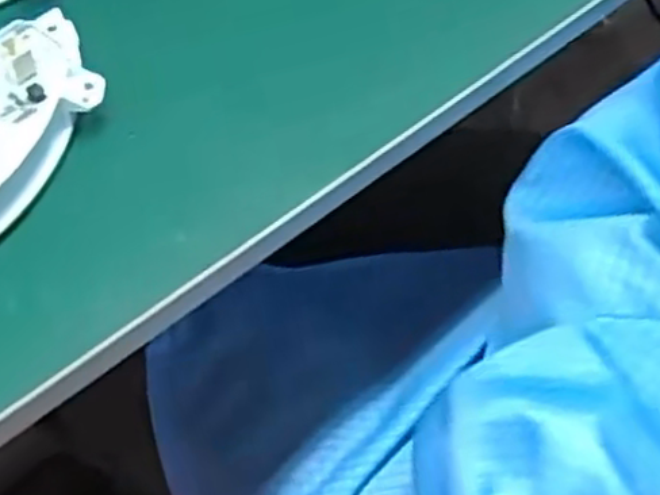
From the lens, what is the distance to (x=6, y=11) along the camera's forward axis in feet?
1.144

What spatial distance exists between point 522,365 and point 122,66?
0.715 feet

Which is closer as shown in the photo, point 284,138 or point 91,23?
point 91,23

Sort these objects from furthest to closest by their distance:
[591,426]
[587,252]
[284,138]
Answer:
[284,138] > [587,252] > [591,426]

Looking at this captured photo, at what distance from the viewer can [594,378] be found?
13.29 inches

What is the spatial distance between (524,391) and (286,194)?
0.197m

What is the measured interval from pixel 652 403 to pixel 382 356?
16.5 cm

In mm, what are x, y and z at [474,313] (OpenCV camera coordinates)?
(70, 31, 486)

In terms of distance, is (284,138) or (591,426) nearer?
(591,426)

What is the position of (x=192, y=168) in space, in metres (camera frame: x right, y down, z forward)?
(-0.073, -0.042, 0.460)

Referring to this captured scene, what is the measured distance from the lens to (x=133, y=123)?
42.9 cm

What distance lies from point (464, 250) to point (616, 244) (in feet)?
0.494

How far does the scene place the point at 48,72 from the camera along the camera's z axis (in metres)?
0.310

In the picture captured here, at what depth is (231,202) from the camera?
47.7 centimetres

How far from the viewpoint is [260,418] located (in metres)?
0.468

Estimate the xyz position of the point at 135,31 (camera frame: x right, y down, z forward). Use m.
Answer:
(-0.092, -0.103, 0.408)

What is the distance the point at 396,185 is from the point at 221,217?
10.8 centimetres

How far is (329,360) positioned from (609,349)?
16.4 cm

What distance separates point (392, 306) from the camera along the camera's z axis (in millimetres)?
505

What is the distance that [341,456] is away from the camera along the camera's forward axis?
445 millimetres

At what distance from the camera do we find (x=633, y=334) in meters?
0.355

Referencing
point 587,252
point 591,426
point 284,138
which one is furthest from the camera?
point 284,138
